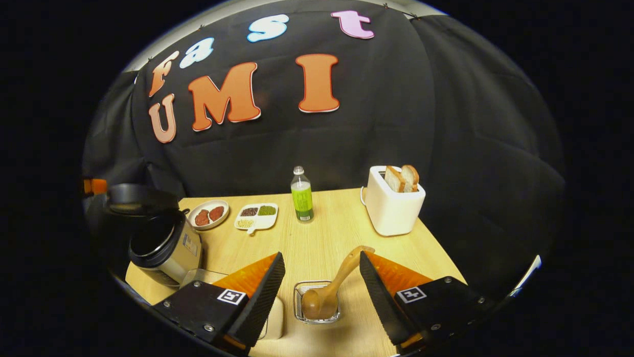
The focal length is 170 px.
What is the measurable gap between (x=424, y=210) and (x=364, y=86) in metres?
0.758

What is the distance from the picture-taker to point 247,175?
71.2 centimetres

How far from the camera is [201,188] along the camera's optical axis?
73.4 cm

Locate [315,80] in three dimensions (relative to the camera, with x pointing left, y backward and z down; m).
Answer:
(0.007, -0.522, -0.428)

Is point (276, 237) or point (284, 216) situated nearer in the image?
point (276, 237)

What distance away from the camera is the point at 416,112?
57.5 centimetres

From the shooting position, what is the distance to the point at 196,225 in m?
0.484

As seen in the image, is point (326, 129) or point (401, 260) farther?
point (326, 129)

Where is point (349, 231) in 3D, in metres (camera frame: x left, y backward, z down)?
(-0.099, -0.470, 0.185)

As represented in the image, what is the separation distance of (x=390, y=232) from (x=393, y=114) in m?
0.528

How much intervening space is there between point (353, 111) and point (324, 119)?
120mm

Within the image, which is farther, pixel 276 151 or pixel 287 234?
pixel 276 151

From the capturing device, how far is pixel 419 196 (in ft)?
1.170

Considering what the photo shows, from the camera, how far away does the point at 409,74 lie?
0.490m

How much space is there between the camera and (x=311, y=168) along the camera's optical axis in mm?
706

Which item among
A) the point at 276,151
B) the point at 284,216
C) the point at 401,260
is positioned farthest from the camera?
the point at 276,151

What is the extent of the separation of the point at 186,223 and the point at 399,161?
0.854 m

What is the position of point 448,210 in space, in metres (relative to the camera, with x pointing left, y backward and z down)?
(-0.623, -0.578, 0.166)

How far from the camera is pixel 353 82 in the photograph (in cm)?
52.9

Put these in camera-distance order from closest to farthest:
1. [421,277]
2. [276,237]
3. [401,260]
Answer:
1. [421,277]
2. [401,260]
3. [276,237]

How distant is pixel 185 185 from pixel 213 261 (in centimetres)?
62.9

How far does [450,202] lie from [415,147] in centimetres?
34.3

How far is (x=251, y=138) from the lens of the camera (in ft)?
2.060
